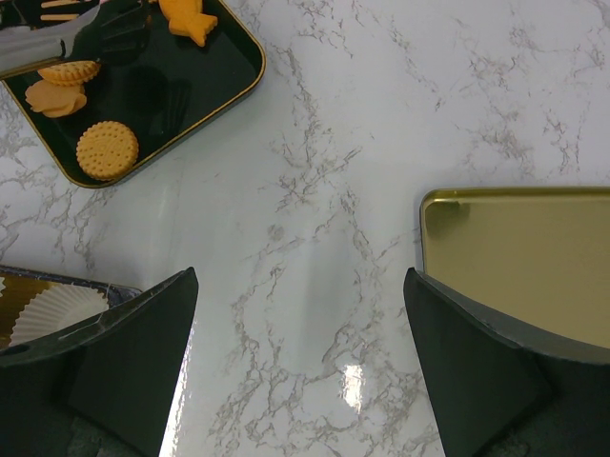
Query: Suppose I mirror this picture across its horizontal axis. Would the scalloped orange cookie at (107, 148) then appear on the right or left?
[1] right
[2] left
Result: 2
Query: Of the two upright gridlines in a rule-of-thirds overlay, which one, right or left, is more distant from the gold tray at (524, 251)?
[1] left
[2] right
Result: 1
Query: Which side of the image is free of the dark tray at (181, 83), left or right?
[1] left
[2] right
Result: 2
